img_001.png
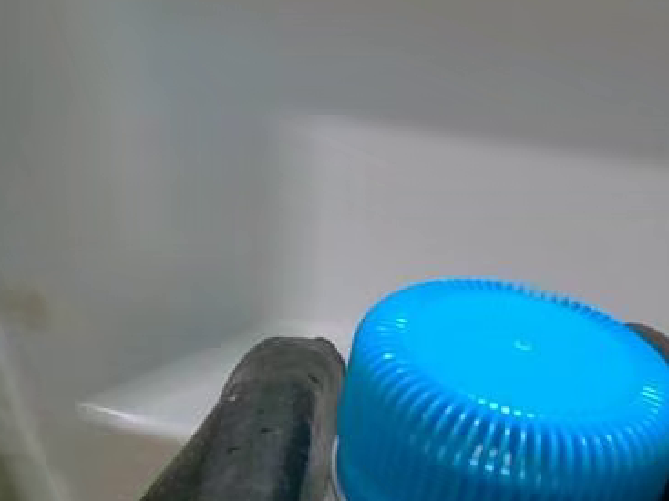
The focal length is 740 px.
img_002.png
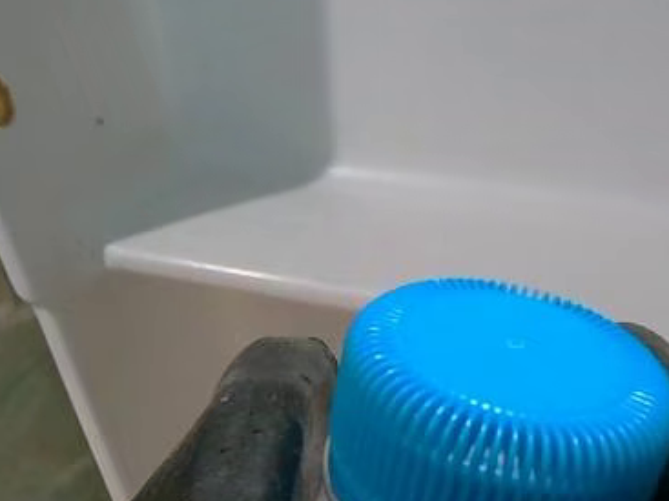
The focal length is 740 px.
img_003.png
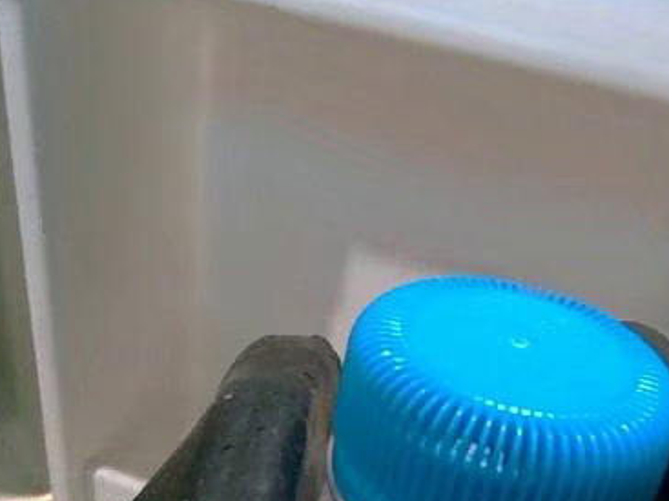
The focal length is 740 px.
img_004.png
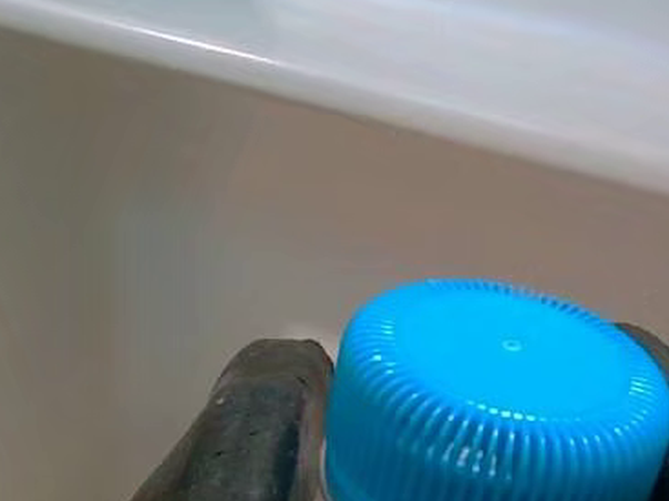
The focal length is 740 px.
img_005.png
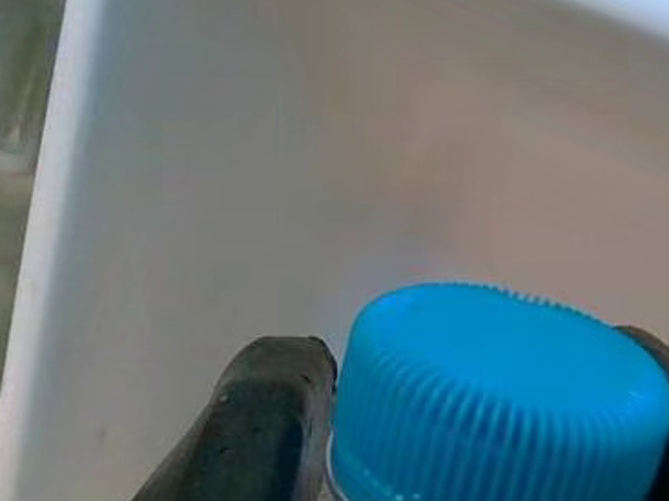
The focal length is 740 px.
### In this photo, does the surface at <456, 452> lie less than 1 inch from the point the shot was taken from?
no

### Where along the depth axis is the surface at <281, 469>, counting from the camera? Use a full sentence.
The z-distance from the camera to the surface at <281, 469> is 2.5 inches.

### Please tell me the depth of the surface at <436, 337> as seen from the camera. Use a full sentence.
Measured from the camera, the surface at <436, 337> is 2.6 inches away.

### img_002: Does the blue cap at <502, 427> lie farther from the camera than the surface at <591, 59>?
no

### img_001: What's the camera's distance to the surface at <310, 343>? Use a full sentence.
In camera coordinates, the surface at <310, 343> has a depth of 3.3 inches.

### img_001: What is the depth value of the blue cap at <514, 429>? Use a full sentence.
The blue cap at <514, 429> sits 2.3 inches from the camera.

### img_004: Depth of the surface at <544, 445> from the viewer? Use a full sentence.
Looking through the camera, the surface at <544, 445> is about 2.2 inches away.

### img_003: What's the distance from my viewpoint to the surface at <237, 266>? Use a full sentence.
The distance between the lens and the surface at <237, 266> is 13.0 inches.

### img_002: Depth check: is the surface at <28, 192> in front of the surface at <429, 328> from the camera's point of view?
no

